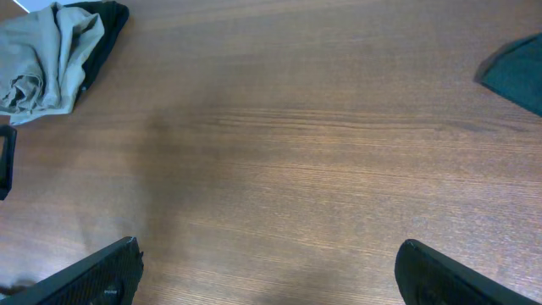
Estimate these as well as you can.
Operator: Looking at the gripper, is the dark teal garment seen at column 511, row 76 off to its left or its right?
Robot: Right.
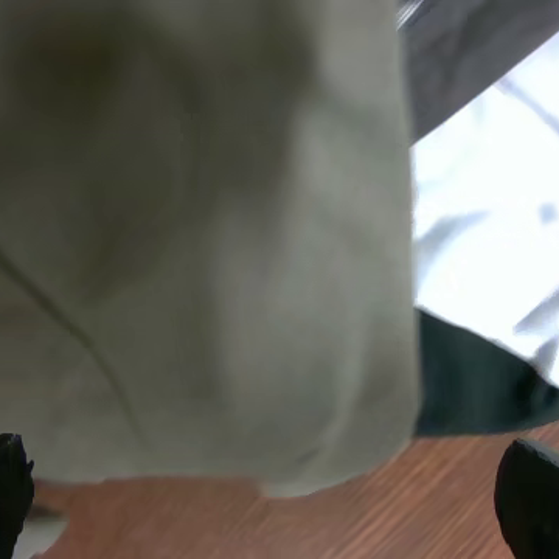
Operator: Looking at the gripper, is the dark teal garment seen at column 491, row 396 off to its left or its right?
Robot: Right.
